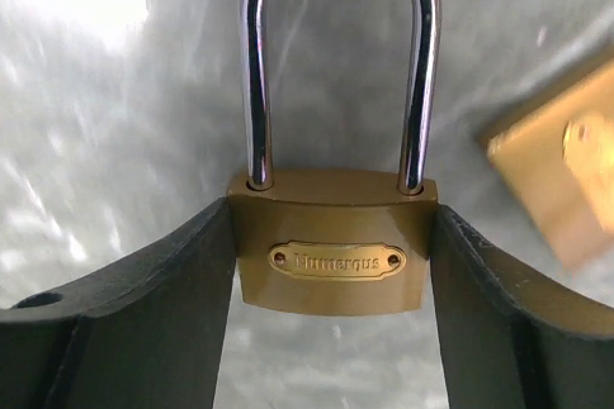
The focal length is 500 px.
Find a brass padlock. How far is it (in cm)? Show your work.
Pixel: (331, 239)
Edge pixels: (245, 111), (429, 114)
Size in the image = sqrt((429 - 245)**2 + (114 - 111)**2) = 184 px
True size ~ 4.5 cm
Distance from the camera = focal length * true size / size in the image = 500 * 4.5 / 184 = 12.2 cm
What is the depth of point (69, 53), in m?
0.12
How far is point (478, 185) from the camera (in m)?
0.17
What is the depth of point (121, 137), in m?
0.14
